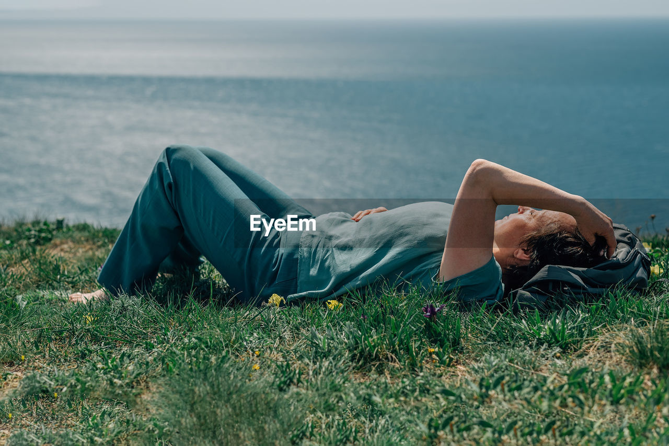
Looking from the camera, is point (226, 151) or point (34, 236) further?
point (226, 151)

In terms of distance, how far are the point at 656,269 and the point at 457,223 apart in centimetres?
180

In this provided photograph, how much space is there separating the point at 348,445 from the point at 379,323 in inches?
29.5

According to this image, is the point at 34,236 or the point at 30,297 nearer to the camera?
the point at 30,297

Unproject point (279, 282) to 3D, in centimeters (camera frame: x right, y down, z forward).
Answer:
(-34, 37, 348)

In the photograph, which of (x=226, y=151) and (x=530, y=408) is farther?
(x=226, y=151)

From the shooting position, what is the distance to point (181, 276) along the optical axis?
14.1ft

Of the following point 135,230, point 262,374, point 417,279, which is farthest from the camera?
point 135,230

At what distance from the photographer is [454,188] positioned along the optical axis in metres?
18.4

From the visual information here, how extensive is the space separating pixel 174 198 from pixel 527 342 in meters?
2.36

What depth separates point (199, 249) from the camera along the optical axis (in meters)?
3.84

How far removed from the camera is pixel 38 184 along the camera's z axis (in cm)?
1717

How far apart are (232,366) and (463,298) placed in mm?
1345

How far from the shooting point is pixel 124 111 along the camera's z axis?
31.9 metres

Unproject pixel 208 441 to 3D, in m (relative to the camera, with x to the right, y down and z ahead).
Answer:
(-0.49, 0.85, 2.17)

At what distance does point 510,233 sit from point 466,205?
0.54m

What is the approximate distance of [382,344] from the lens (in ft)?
8.87

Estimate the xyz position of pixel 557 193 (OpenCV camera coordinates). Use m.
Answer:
(1.15, -0.15, 2.87)

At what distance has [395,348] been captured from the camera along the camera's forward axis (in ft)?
8.82

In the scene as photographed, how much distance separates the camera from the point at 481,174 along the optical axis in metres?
2.96

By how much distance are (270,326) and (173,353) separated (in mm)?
526

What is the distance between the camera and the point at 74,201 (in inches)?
609

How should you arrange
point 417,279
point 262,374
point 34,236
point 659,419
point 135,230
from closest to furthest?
point 659,419 → point 262,374 → point 417,279 → point 135,230 → point 34,236
